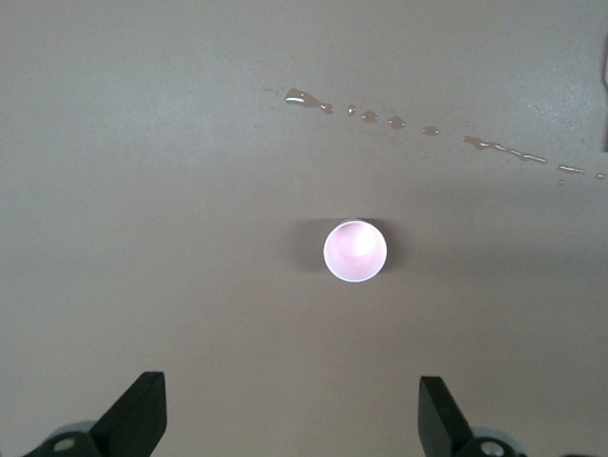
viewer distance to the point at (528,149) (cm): 56.5
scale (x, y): Can't see any scale
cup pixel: (355,251)
